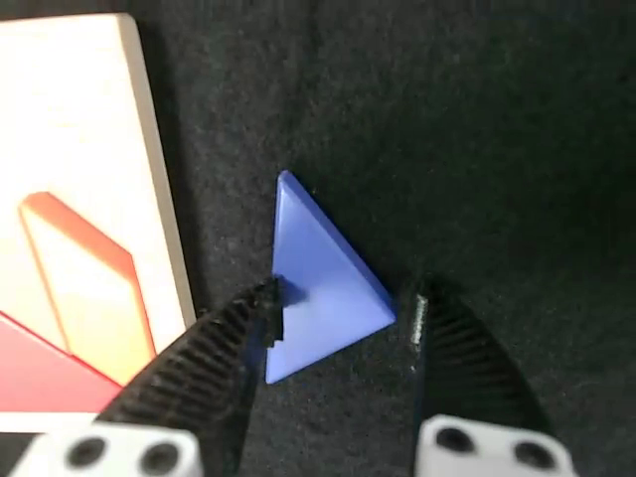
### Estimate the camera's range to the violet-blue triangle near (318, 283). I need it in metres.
0.119m.

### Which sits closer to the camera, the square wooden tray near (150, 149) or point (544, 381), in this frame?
The square wooden tray near (150, 149).

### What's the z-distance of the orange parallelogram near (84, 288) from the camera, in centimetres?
12.2cm.

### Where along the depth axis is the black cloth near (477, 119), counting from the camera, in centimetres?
10.4cm.

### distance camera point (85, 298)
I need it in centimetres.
12.4cm.

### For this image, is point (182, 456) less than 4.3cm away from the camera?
No.

